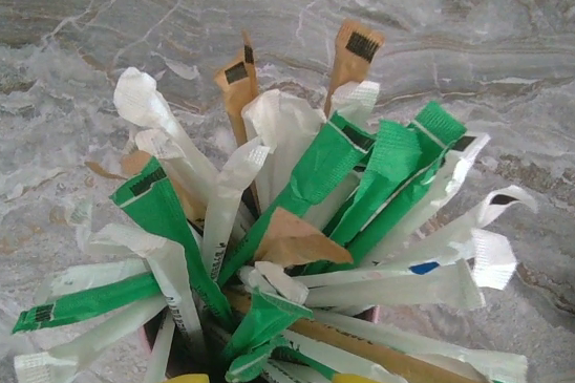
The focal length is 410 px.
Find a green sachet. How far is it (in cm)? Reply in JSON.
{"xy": [83, 304], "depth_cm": 11.2}
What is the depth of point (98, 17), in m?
0.339
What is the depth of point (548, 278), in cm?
37.4
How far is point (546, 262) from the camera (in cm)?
37.7
